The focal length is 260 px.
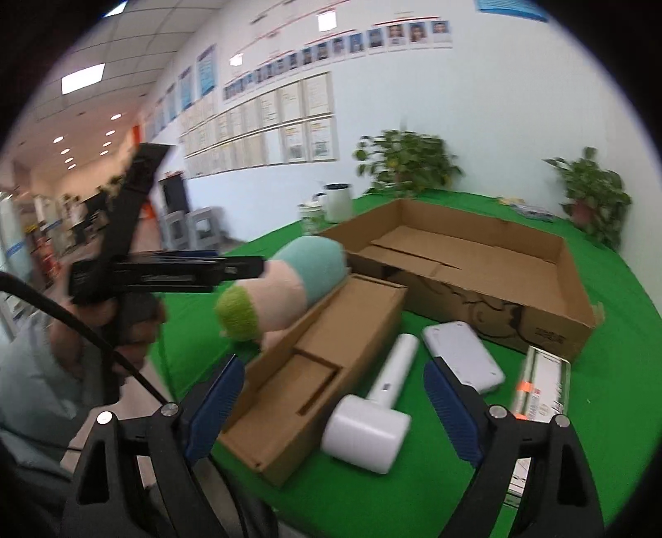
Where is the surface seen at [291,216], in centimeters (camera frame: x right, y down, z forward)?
(-31.2, -53.0, 183.7)

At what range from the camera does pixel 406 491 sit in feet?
0.474

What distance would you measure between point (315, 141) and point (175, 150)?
91.60 inches

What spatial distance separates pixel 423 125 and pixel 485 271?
98.9 cm

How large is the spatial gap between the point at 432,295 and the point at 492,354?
104 mm

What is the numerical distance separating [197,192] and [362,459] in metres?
3.164

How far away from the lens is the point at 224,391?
0.285 ft

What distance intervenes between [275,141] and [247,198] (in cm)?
63.5

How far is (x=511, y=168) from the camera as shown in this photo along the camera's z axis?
85.5 cm

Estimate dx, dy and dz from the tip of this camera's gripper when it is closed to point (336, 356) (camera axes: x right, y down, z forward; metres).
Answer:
(0.002, 0.027, 0.098)

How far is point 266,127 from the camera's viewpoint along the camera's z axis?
1551 millimetres

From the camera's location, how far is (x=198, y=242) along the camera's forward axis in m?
2.488

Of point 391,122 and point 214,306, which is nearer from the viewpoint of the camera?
point 214,306

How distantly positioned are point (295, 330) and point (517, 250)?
1.654 ft

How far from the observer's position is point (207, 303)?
399mm

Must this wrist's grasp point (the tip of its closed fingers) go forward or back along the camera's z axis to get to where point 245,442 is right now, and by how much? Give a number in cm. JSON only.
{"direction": "forward", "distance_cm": 3.2}

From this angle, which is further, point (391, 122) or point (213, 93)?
point (213, 93)

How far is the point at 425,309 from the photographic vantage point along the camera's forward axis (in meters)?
0.299

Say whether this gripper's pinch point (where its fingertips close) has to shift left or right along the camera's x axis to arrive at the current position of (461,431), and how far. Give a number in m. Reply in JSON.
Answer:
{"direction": "right", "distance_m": 0.044}

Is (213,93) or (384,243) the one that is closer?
(384,243)

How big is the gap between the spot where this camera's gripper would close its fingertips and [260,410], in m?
0.107

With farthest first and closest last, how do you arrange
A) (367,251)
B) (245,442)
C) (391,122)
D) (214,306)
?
(391,122), (367,251), (214,306), (245,442)

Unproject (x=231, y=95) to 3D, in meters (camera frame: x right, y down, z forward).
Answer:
(-0.853, -1.611, 1.564)

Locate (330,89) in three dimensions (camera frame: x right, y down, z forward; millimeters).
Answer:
(-14, -1157, 1156)

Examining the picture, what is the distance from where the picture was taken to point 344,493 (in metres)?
0.150

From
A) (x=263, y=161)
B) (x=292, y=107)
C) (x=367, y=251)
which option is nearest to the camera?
(x=367, y=251)

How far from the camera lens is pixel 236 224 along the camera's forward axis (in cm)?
232.5
